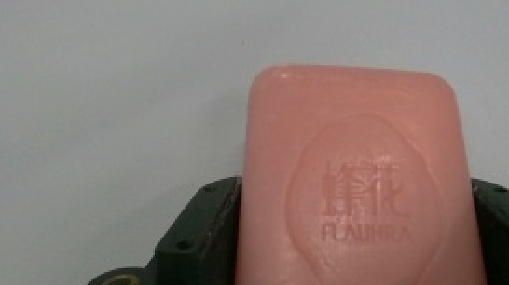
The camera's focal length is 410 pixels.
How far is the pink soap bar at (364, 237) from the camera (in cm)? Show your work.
True size ≈ 4.4 cm
Edge pixels: (239, 237), (478, 237)
Size in pixels = 478 - 239 = 239 px
Depth = focal length · true size / size in pixels = 410 · 4.4 / 239 = 7.5 cm
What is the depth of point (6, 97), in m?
0.121
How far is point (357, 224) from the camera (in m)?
0.071
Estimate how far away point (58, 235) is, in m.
0.107
